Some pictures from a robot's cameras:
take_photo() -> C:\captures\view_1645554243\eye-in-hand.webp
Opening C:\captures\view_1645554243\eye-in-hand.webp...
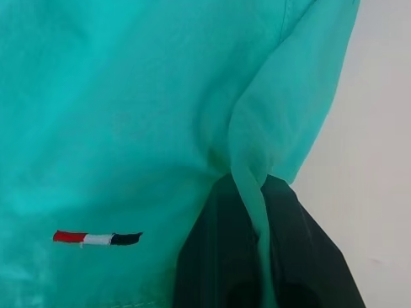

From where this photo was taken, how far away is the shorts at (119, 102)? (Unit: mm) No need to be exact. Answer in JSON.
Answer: {"estimate_mm": 101}
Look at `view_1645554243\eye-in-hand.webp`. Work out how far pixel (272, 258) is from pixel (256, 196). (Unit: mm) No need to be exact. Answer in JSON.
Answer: {"estimate_mm": 14}
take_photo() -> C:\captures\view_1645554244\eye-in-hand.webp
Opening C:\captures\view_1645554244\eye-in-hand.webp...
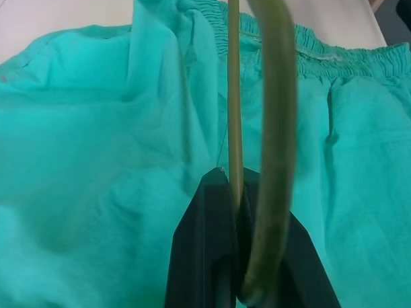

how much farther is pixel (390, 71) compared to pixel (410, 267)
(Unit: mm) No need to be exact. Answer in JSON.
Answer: {"estimate_mm": 79}
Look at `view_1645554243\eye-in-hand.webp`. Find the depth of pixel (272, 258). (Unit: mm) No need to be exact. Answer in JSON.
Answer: {"estimate_mm": 62}
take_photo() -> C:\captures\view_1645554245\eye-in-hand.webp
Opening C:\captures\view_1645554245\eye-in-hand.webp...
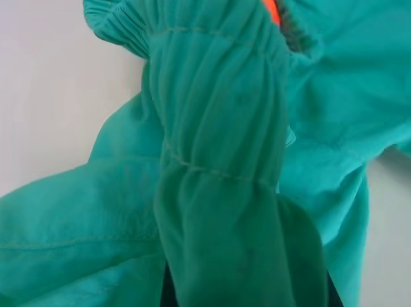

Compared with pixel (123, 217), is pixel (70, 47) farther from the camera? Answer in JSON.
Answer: {"estimate": true}
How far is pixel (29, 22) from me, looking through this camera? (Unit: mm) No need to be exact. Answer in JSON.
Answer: {"estimate_mm": 232}
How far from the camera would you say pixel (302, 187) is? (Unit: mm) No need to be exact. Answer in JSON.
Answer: {"estimate_mm": 128}
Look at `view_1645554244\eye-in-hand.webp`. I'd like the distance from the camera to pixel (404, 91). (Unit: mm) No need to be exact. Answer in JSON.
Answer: {"estimate_mm": 220}
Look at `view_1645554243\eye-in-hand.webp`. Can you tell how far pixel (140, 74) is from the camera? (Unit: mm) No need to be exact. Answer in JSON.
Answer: {"estimate_mm": 103}
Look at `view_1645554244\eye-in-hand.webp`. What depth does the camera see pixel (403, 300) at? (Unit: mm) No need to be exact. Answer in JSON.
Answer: {"estimate_mm": 146}
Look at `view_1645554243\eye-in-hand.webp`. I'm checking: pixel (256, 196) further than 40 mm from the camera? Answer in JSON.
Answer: {"estimate": true}
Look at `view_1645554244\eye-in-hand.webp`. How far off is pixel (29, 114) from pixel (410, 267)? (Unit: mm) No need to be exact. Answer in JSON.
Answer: {"estimate_mm": 255}
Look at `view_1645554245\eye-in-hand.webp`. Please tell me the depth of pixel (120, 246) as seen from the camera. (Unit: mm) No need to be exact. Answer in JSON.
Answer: {"estimate_mm": 110}
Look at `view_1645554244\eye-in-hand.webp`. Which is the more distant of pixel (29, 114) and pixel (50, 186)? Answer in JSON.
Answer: {"estimate": "pixel (29, 114)"}
